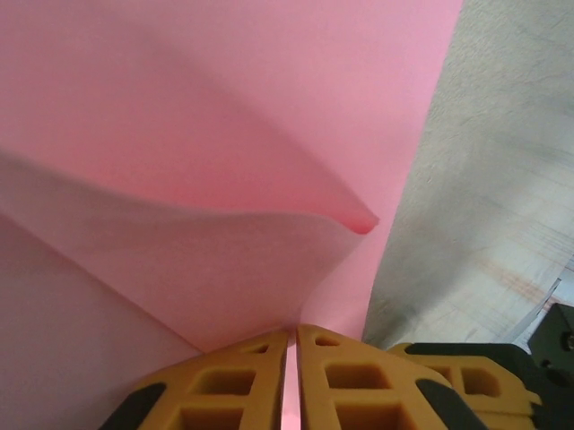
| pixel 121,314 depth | 57 millimetres |
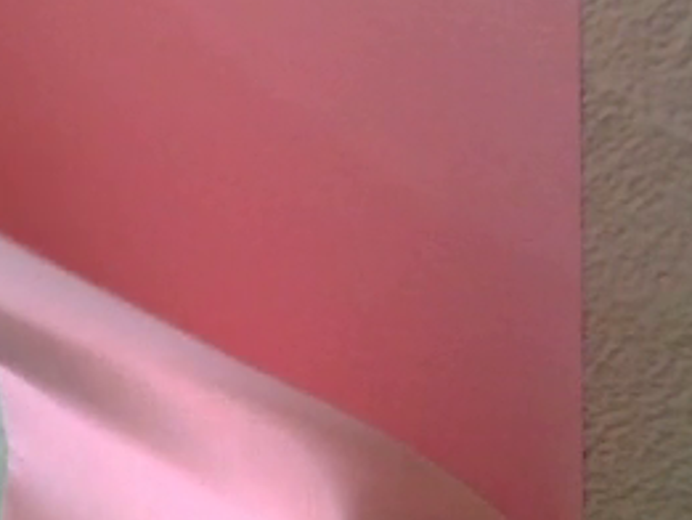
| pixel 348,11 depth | 66 millimetres |
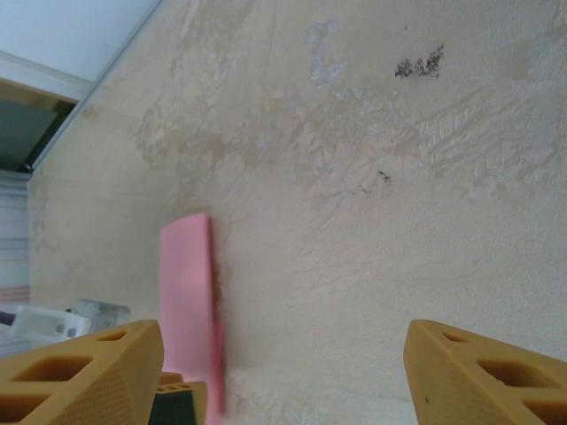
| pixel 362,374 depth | 233 millimetres |
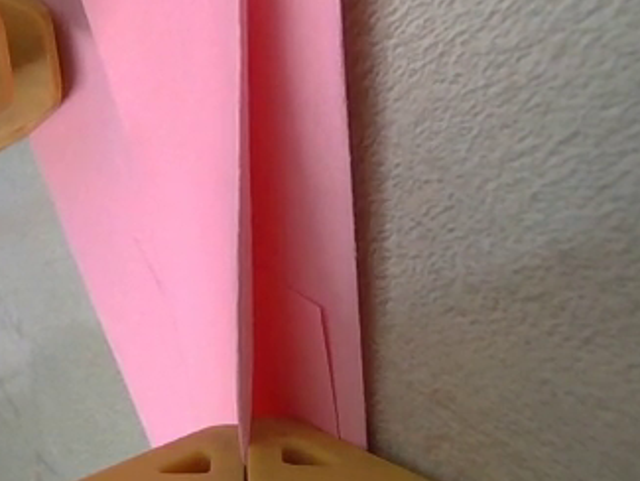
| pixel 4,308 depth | 205 millimetres |
